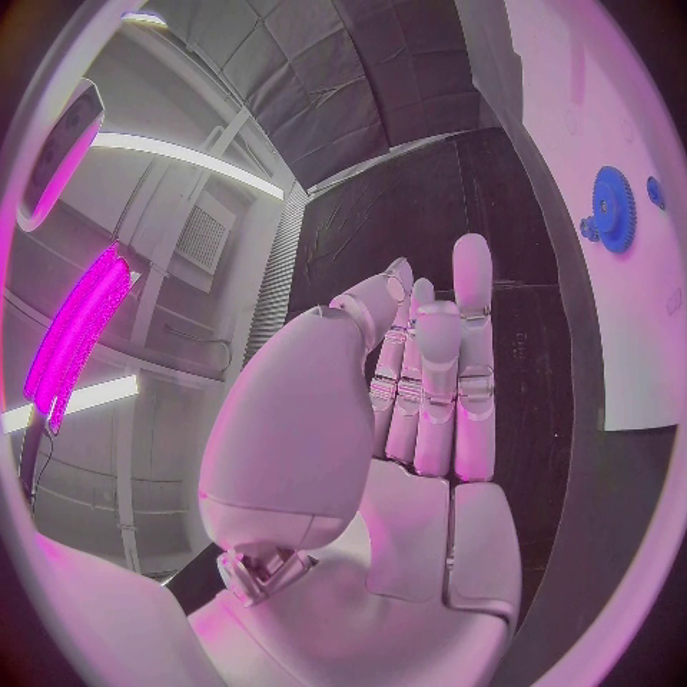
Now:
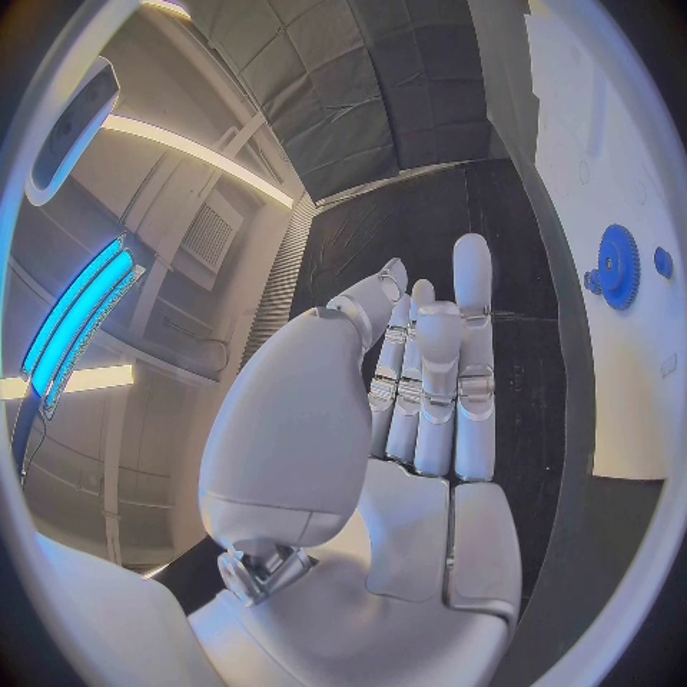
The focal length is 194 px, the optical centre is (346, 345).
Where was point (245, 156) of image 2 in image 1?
[232, 153]
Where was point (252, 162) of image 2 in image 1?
[240, 158]
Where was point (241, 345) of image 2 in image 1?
[242, 342]
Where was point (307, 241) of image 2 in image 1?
[300, 230]
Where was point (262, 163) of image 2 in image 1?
[250, 158]
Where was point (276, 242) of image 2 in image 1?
[271, 235]
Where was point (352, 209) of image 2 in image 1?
[344, 193]
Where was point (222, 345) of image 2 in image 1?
[224, 345]
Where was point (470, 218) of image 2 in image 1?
[464, 191]
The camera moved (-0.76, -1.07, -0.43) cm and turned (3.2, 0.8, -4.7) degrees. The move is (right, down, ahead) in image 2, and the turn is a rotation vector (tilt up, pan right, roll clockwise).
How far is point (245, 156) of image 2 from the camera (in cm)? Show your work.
Same point in image 1: (232, 153)
Lens distortion: too large to triangulate
Depth by eye ≈ 165.9 cm
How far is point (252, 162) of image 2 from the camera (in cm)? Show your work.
Same point in image 1: (240, 158)
Lens distortion: too large to triangulate
Depth by eye ≈ 178.0 cm
